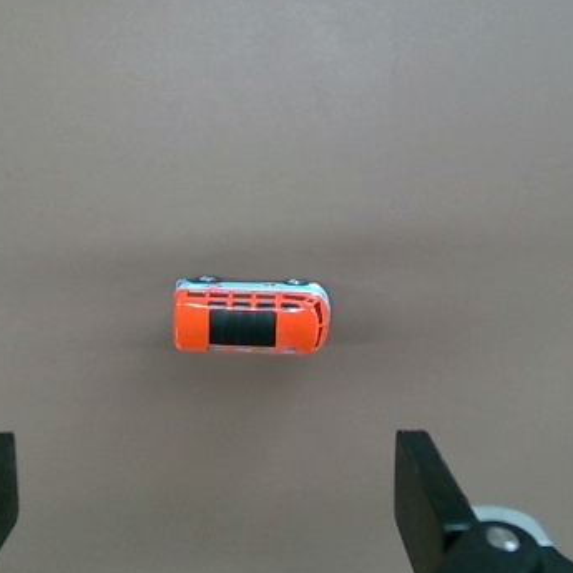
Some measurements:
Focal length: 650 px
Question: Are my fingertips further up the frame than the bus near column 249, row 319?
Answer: no

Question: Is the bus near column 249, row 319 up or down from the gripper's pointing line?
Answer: down

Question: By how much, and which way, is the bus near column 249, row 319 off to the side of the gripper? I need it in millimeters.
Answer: right by 11 millimeters

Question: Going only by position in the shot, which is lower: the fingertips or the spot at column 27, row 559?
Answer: the spot at column 27, row 559

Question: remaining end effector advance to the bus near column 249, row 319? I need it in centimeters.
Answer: approximately 31.3 centimeters

